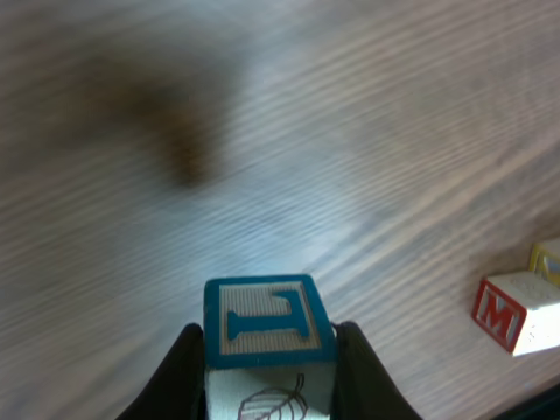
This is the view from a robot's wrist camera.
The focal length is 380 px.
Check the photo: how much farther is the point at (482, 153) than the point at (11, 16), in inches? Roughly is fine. 3 in
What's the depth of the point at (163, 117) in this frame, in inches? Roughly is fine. 5 in
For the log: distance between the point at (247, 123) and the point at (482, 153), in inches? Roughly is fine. 4 in
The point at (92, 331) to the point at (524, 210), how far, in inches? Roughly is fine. 9 in
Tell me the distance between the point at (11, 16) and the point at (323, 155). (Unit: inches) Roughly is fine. 5 in
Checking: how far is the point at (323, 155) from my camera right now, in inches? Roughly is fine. 6 in
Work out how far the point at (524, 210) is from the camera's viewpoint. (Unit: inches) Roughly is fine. 8 in
